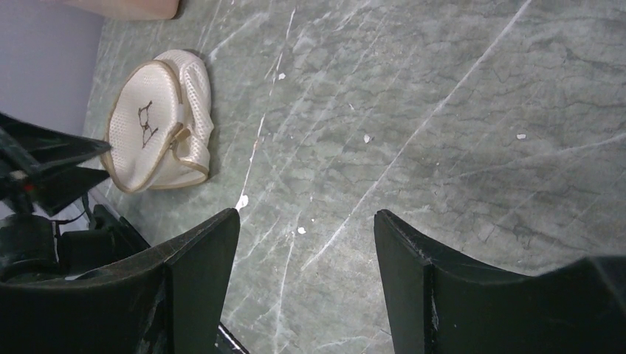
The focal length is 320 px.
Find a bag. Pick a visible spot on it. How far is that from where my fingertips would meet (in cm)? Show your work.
Where the fingertips would meet: pixel (306, 215), depth ≈ 14.9 cm
Bag: pixel (159, 127), depth ≈ 36.7 cm
Ahead = object depth - fingertip depth = 36.7 - 14.9 = 21.8 cm
Right of the fingertips ≈ -17.7 cm
Down from the fingertips ≈ -7.4 cm
Straight-line distance = √(ahead² + right² + down²) = √(21.8² + (-17.7)² + (-7.4)²) = 29.0 cm
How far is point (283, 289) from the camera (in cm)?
27.9
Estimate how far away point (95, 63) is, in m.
0.609
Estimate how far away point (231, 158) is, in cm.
33.4
